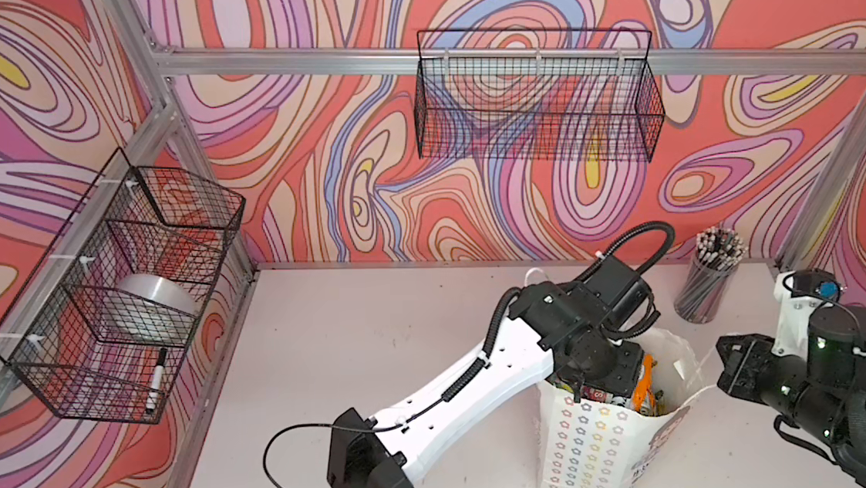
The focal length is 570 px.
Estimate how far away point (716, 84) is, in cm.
99.2
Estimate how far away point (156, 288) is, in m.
0.753
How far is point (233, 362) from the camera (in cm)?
107.5
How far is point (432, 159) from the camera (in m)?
1.095
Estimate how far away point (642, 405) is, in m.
0.785
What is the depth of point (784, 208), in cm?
119.1
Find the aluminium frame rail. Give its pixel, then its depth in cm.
(426, 61), 90.1 cm
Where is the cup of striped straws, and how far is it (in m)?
(720, 250), 1.016 m
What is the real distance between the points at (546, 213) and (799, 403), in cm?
75.0
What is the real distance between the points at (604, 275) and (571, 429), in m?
0.237
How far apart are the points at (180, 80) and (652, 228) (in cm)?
82.8
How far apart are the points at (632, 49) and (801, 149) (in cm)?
40.7
